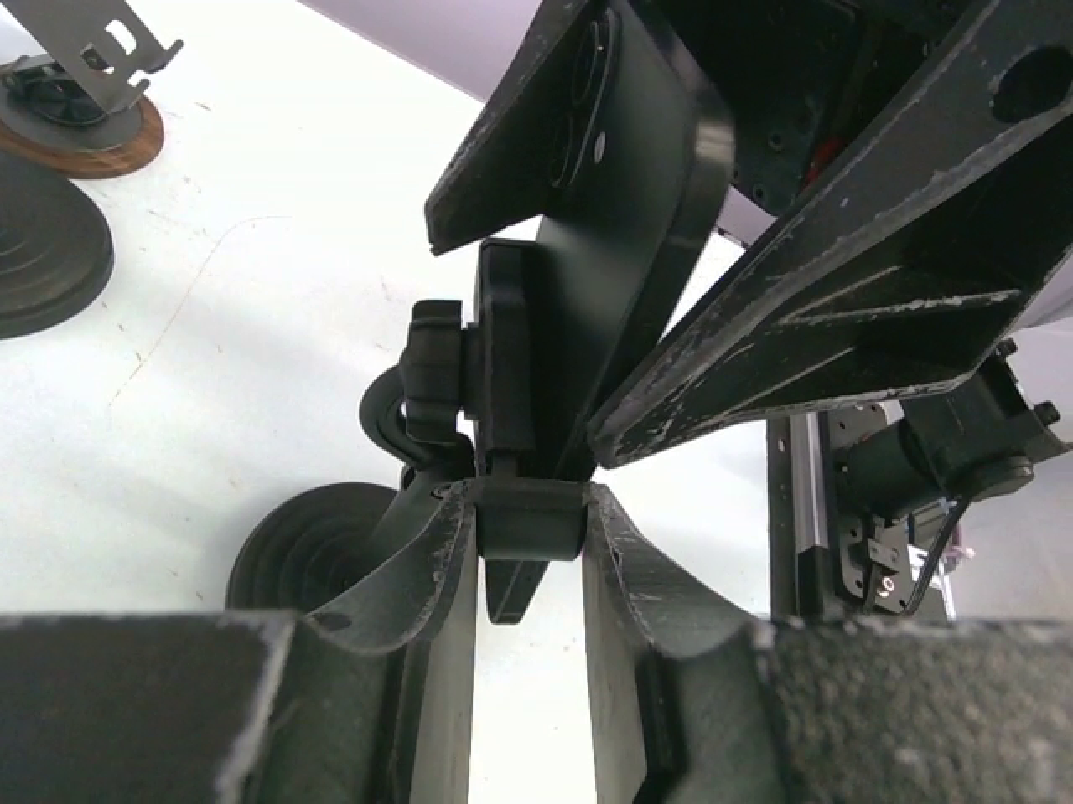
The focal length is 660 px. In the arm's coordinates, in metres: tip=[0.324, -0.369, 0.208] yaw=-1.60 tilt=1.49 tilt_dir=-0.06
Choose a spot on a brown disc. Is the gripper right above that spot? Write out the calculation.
Brown disc: at (79, 163)
Spot straight below the gripper: (534, 484)
Offset right in the picture ≈ -0.200 m
Offset up in the picture ≈ 0.250 m
Picture right, in the arm's axes = (cos(yaw), sin(yaw)) = (cos(-1.60), sin(-1.60)) = (-0.029, -1.000)
Picture up, in the arm's axes = (-sin(yaw), cos(yaw)) = (1.000, -0.029)
Move = offset right × picture right + offset up × picture up = -0.200 × (-0.029, -1.000) + 0.250 × (1.000, -0.029) = (0.256, 0.193) m
New position = tip + move = (0.324, -0.369) + (0.256, 0.193) = (0.580, -0.176) m
Distance to move = √(0.256² + 0.193²) = 0.321 m
Lined up (within 0.02 m)? 0.321 ≥ 0.02, so no
